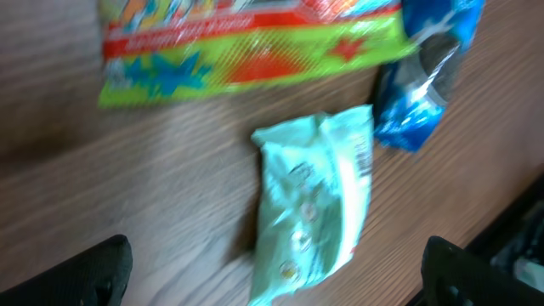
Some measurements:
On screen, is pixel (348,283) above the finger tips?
No.
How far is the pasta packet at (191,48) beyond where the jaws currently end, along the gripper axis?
The approach-axis offset between the TCP and the pasta packet at (191,48) is 2.3 in.
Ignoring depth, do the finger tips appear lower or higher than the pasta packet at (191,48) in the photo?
The finger tips are lower in the photo.
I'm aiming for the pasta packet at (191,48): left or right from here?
To grasp the pasta packet at (191,48), the jaws have to slide left.
